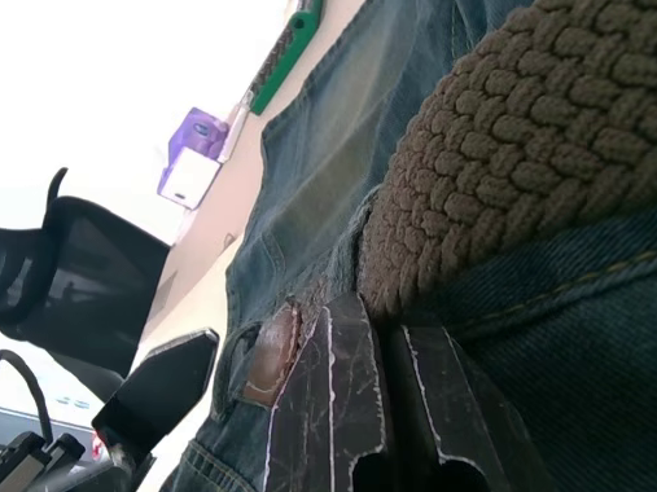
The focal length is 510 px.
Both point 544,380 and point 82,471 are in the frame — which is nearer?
point 544,380

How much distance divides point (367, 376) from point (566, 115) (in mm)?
43

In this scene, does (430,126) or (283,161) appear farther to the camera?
(283,161)

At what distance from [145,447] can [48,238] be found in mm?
933

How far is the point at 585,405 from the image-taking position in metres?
0.088

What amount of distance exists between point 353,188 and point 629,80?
19.8 centimetres

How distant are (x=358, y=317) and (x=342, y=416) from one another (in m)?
0.021

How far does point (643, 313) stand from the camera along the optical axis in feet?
0.271

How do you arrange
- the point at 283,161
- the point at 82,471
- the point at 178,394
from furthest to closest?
1. the point at 283,161
2. the point at 178,394
3. the point at 82,471

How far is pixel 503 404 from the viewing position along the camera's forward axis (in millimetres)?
66

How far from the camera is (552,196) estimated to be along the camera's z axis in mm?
66

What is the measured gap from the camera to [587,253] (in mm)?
85

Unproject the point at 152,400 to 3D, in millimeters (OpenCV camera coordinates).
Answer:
(-69, 61, 200)

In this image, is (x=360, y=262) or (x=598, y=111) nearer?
(x=598, y=111)

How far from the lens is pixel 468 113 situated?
0.247ft

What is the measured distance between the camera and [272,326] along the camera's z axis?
172 millimetres

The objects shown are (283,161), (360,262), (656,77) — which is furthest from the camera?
(283,161)

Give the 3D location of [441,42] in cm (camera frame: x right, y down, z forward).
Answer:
(4.3, -7.8, 19.4)

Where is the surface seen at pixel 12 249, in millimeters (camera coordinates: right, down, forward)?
(-615, 6, 996)

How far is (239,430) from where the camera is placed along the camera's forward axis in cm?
23.4

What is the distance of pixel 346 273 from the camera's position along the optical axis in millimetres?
112

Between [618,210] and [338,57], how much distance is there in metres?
0.361
